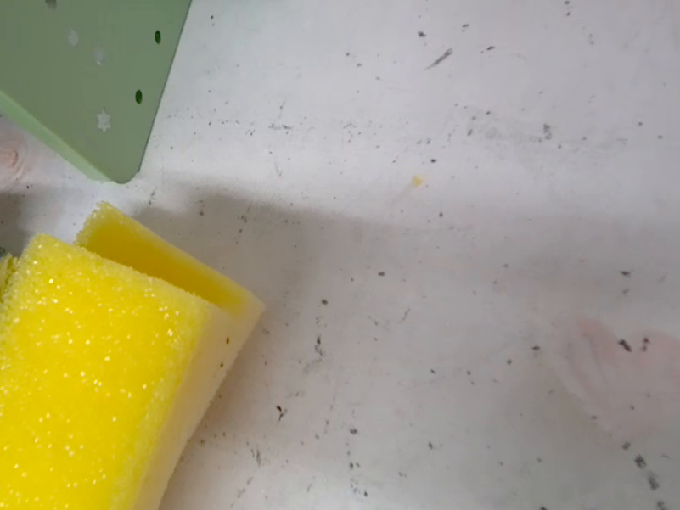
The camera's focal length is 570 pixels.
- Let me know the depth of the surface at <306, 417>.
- 0.207 m.
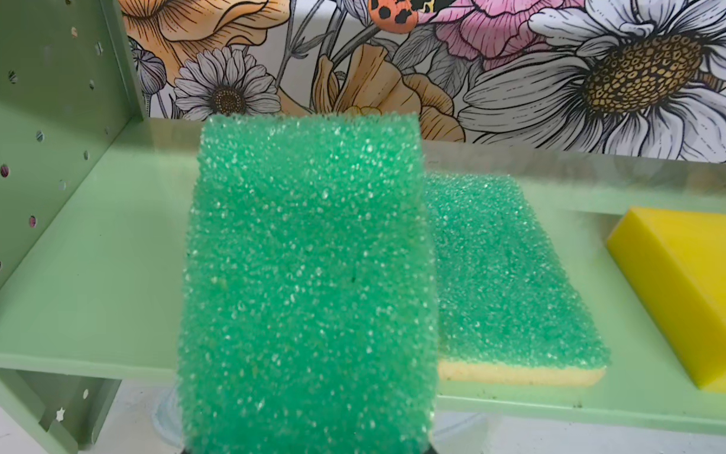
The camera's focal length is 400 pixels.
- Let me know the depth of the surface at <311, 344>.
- 0.078 m.
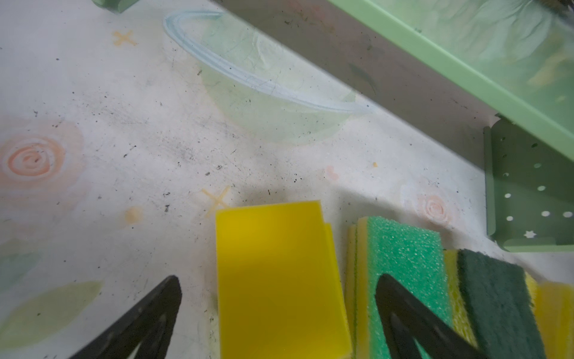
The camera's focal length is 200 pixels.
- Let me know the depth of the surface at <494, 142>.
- 0.295 m.
